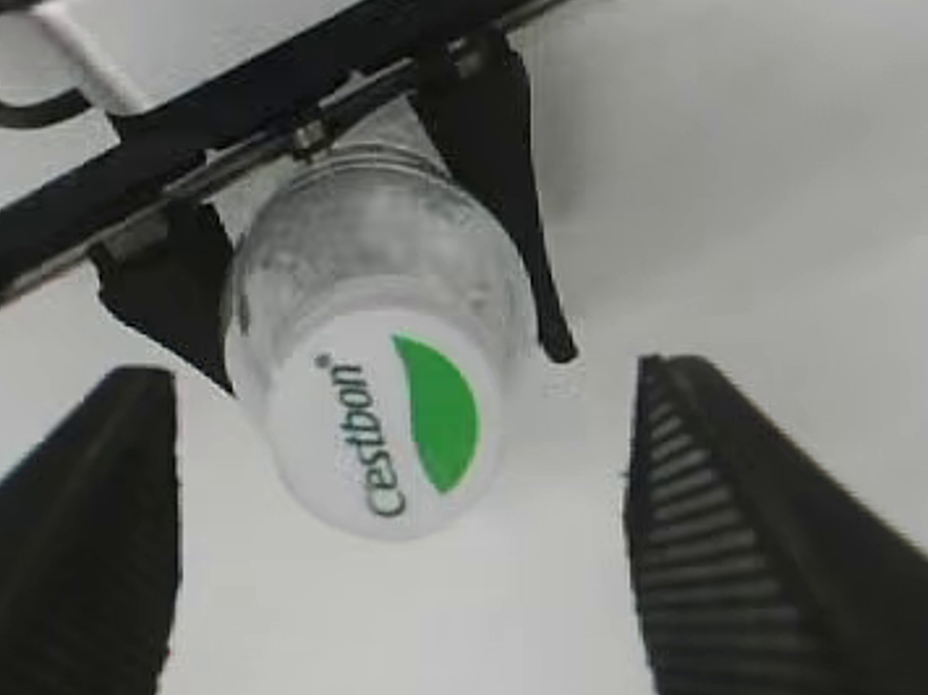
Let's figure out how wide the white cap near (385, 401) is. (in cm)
approximately 2.9 cm
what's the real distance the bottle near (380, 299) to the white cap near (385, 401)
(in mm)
approximately 12 mm
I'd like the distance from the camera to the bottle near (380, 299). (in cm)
approximately 15.6 cm
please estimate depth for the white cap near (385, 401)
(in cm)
approximately 15.2 cm
